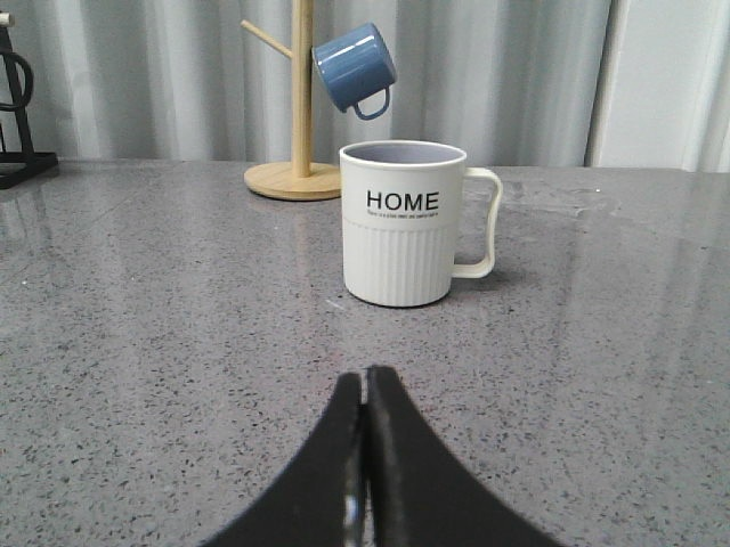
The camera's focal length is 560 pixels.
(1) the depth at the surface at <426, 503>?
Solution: 6.9cm
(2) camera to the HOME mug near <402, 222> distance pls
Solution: 33.3cm
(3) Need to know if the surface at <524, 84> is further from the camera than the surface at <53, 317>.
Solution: yes
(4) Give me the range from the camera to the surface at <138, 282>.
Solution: 39.0cm
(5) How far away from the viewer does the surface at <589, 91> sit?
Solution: 74.7cm
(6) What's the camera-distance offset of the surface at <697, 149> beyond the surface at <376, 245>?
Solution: 39.8cm
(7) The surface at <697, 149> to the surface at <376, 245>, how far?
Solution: 59.8cm
